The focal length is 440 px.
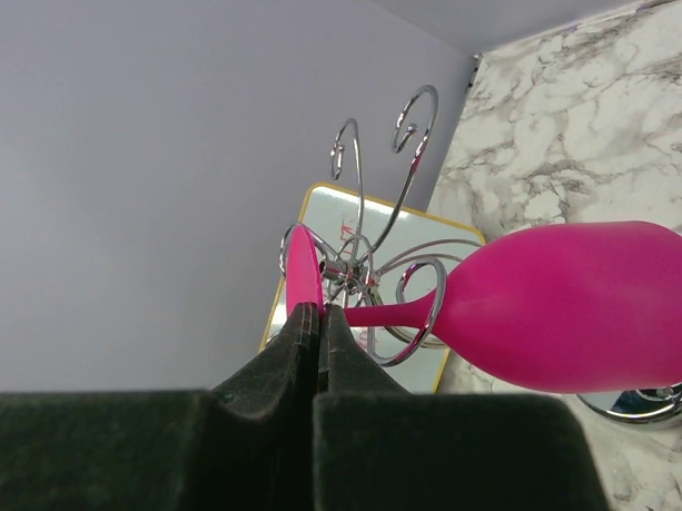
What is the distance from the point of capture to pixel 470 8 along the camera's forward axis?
0.68 meters

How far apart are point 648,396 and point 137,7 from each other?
0.81 meters

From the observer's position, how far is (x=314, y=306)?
13.8 cm

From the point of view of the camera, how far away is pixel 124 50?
65.1 centimetres

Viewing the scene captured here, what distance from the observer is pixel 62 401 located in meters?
0.03

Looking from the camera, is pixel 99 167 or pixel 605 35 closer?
pixel 605 35

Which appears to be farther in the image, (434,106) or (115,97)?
(434,106)

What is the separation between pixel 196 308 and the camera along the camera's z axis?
77.8 cm

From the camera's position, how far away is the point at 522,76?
2.222 ft

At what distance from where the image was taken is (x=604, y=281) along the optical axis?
0.555 feet

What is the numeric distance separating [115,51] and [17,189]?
0.834 feet

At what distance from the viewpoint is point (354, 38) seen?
0.76 meters

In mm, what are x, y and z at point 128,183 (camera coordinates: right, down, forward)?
(-341, -116, 695)

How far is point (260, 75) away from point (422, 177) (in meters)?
0.35

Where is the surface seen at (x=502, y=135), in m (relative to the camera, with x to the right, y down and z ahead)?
(0.254, -0.189, 0.684)

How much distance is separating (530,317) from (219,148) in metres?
0.66

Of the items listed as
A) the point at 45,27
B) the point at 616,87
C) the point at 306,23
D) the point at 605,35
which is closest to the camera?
the point at 616,87

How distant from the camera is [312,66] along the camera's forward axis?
748mm

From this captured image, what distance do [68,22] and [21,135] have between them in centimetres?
17.7

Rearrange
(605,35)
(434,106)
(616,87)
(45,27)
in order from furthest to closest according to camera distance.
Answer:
(434,106) → (45,27) → (605,35) → (616,87)

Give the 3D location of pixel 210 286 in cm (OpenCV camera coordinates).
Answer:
(-23.3, 5.6, 77.9)

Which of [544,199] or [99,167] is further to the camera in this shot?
[99,167]

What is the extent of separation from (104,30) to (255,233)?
0.38 m
